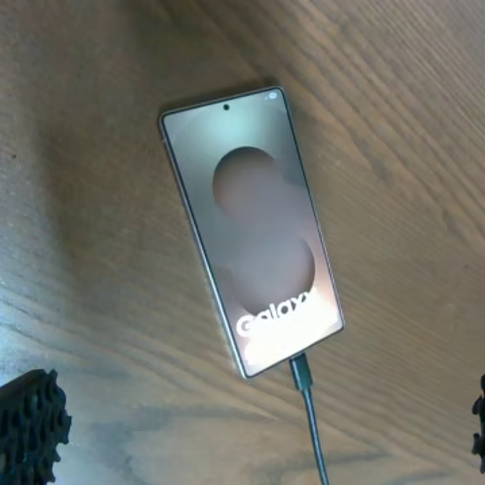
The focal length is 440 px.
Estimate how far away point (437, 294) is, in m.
0.35
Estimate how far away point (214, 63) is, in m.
0.25
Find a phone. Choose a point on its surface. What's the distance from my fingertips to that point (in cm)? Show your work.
Where the fingertips would meet: at (274, 398), depth ≈ 9.5 cm
Phone: at (228, 135), depth ≈ 24.6 cm
Ahead = object depth − fingertip depth = 24.6 − 9.5 = 15.1 cm
Right of the fingertips ≈ -2.7 cm
Down from the fingertips ≈ -9.4 cm
Straight-line distance = √(ahead² + right² + down²) = √(15.1² + (-2.7)² + (-9.4)²) = 18.0 cm
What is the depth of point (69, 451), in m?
0.23
